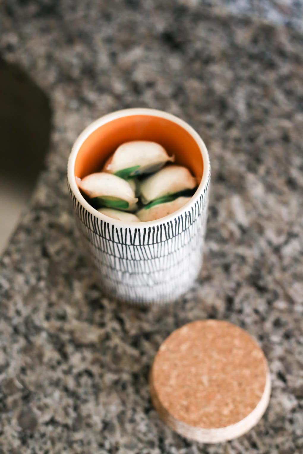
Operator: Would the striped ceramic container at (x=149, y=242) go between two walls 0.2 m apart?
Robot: yes
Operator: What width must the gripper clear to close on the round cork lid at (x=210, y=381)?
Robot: 0.079 m
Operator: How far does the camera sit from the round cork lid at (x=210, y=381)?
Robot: 0.436 m
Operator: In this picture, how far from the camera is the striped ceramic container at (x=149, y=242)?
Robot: 0.398 m
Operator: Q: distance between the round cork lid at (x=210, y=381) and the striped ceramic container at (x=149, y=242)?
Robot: 0.107 m
